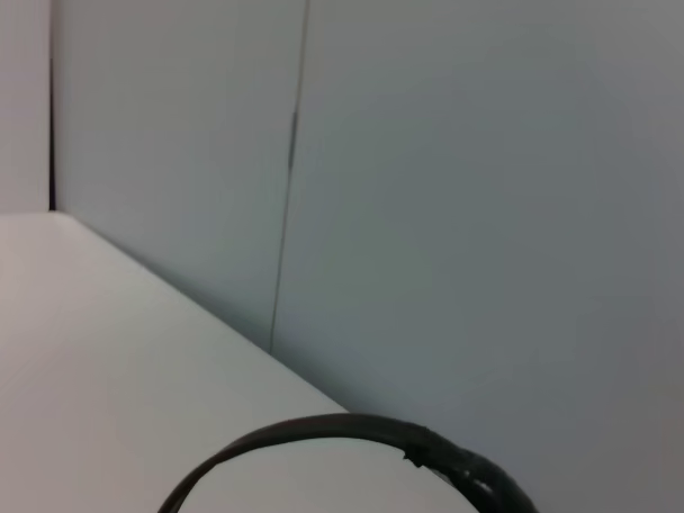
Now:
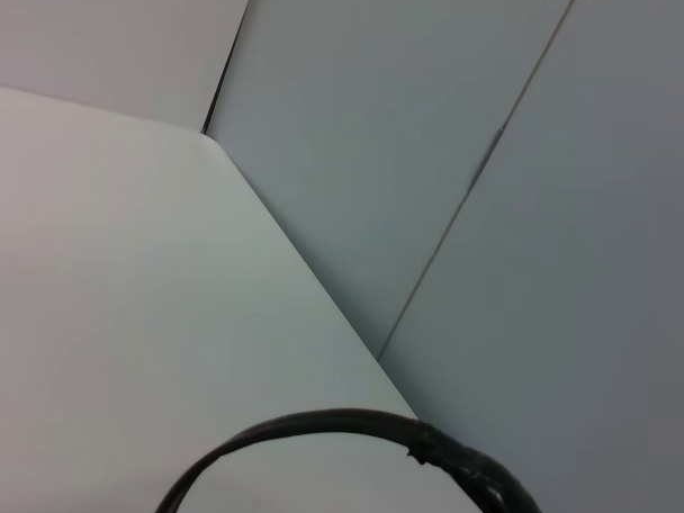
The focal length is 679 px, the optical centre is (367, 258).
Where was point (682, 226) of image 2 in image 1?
[448, 135]
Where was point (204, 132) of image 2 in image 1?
[52, 209]
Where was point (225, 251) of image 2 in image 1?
[96, 305]
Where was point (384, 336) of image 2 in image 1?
[267, 328]
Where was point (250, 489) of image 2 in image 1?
[161, 490]
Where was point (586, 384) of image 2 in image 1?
[428, 294]
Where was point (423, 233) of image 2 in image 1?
[267, 223]
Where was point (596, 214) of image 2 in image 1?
[387, 150]
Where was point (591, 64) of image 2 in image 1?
[340, 28]
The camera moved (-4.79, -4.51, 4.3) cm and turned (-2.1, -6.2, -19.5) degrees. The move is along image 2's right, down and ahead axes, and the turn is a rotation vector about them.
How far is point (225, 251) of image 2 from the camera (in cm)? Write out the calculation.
Same point in image 1: (96, 305)
Lens distortion: small
Without the rotation = (96, 305) rotated by (2.1, 6.2, 19.5) degrees = (181, 202)
Disparity in y = 202 - 251 = -49 px
Pixels from centre = 202 - 258 = -56 px
Depth = (focal length · move down - pixels from centre · move ahead) / disparity = (679 · (-4.51) - (-56) · 4.3) / (-49) = (-3062.29 - (-240.8)) / (-49) = -2821.49 / (-49) = 57.6 cm
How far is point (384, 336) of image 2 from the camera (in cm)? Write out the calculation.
Same point in image 1: (267, 328)
Lens distortion: small
Without the rotation = (267, 328) rotated by (2.1, 6.2, 19.5) degrees = (327, 278)
Disparity in y = 278 - 336 = -58 px
Pixels from centre = 278 - 258 = 20 px
Depth = (focal length · move down - pixels from centre · move ahead) / disparity = (679 · (-4.51) - 20 · 4.3) / (-58) = (-3062.29 - 86) / (-58) = -3148.29 / (-58) = 54.3 cm
